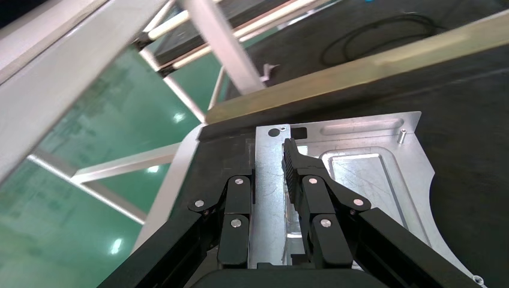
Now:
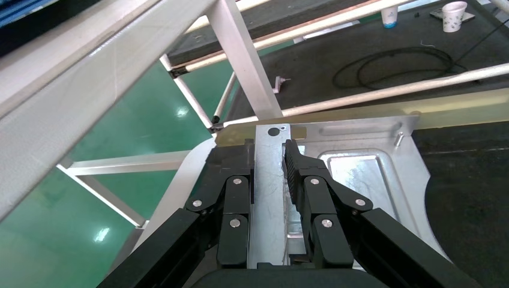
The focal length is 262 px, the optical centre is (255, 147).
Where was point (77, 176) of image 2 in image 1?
[83, 183]
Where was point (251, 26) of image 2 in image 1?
[231, 15]
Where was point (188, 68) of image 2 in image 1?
[175, 65]
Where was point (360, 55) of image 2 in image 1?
[344, 32]
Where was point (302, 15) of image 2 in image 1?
out of view
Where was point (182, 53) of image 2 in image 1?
[167, 51]
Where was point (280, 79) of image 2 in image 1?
[268, 66]
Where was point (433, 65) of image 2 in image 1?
[416, 31]
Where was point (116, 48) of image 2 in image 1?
[92, 28]
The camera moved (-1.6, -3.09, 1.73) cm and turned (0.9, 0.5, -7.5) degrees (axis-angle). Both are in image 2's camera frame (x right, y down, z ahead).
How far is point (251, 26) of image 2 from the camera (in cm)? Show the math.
In image 1: (231, 15)
Lens distortion: small
With the camera's turn undone = (231, 15) rotated by (-0.9, -0.5, 7.5) degrees = (246, 18)
Parallax in y = 18 - 26 = -8 px, too small to triangulate
Depth by eye ~ 71.7 cm
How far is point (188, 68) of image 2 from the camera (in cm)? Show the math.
In image 1: (175, 65)
Lens distortion: small
With the camera's turn undone = (175, 65) rotated by (-0.9, -0.5, 7.5) degrees = (184, 59)
Parallax in y = 59 - 68 = -9 px, too small to triangulate
Depth by eye ~ 77.0 cm
